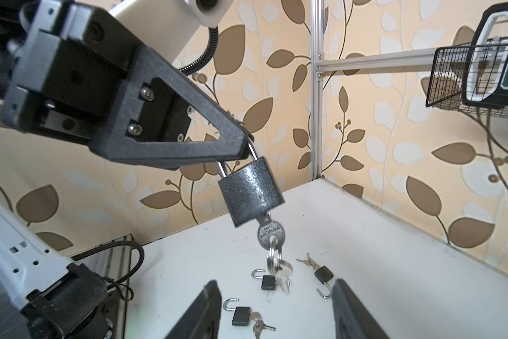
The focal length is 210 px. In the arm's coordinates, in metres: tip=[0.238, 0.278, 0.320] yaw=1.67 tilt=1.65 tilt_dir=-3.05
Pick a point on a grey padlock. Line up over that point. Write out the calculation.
Grey padlock: at (250, 191)
Going straight down, the gripper lands: below the image
Error right in the image ≈ -0.011 m
Error up in the image ≈ 0.038 m
Image right, in the arm's axes = (cos(yaw), sin(yaw)) = (cos(1.67), sin(1.67)) = (-0.099, 0.995)
Image up, in the arm's axes = (-sin(yaw), cos(yaw)) = (-0.995, -0.099)
Move = error right · image right + error up · image up = -0.011 · (-0.099, 0.995) + 0.038 · (-0.995, -0.099) = (-0.037, -0.015) m
New position = tip + move = (0.238, 0.278) + (-0.037, -0.015) = (0.201, 0.263) m
Length of the move = √((-0.037)² + (-0.015)²) = 0.040 m
Lined up already (within 0.02 m)? 0.040 ≥ 0.02, so no
